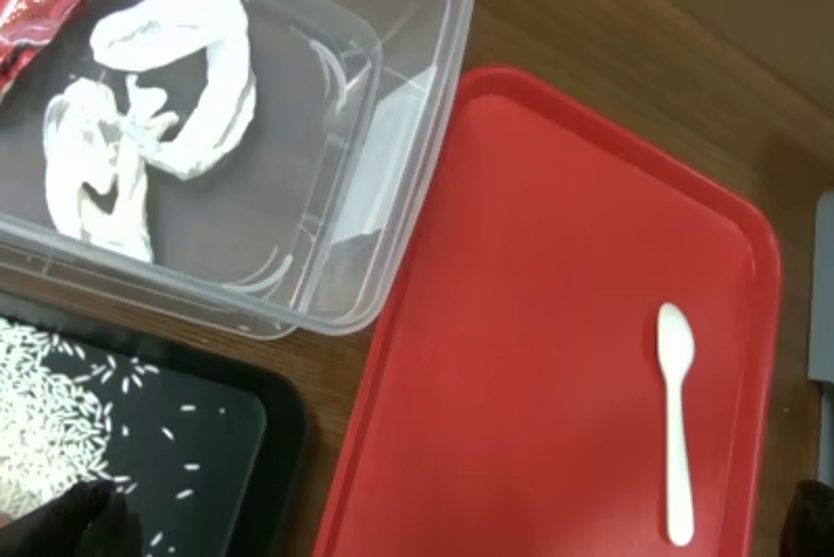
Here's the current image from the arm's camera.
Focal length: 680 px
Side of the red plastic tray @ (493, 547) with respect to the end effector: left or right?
Right, judging by the image.

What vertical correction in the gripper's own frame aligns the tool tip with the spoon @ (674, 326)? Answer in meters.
Go 0.160 m down.

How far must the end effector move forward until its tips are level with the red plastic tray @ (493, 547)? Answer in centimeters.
About 20.4 cm, forward only.

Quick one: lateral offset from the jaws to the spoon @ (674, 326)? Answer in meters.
0.146 m right, more or less.

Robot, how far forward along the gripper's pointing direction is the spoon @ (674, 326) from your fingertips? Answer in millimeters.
The spoon @ (674, 326) is 328 mm ahead.

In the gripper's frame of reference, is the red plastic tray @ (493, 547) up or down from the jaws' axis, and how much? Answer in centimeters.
Shift 23.2 cm down.

